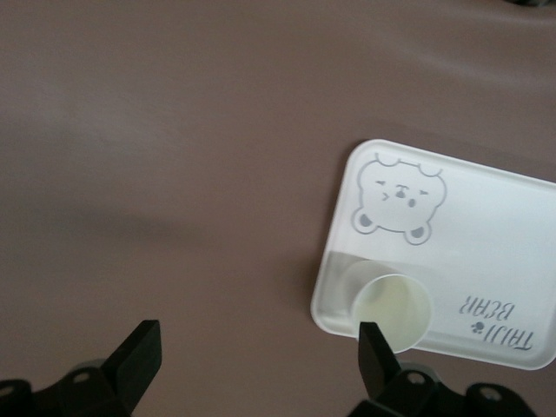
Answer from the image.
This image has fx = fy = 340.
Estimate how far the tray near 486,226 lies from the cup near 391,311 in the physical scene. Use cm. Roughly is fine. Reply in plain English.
They're about 15 cm apart.

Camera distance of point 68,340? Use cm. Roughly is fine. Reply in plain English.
Close to 37 cm.

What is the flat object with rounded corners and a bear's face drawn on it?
It is a tray.

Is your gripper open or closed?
It's open.

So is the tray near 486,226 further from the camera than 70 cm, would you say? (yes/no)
no

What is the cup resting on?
A white tray.

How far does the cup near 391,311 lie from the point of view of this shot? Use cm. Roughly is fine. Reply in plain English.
Roughly 37 cm from the viewpoint.

